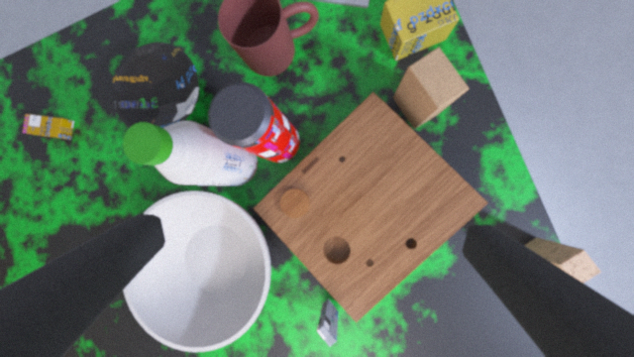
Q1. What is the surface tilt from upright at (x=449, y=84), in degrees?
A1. 90 degrees.

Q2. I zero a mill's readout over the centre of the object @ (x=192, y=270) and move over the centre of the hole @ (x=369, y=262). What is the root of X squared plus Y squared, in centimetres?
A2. 19.4 cm.

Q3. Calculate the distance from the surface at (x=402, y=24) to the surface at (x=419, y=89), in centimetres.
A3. 9.4 cm.

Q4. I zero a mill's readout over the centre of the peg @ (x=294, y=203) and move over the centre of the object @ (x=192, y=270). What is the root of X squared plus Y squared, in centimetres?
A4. 13.4 cm.

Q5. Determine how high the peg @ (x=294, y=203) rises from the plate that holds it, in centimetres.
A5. 0.6 cm.

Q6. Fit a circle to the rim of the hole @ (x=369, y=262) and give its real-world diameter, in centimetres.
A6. 0.9 cm.

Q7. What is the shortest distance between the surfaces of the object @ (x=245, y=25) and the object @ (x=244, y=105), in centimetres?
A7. 6.2 cm.

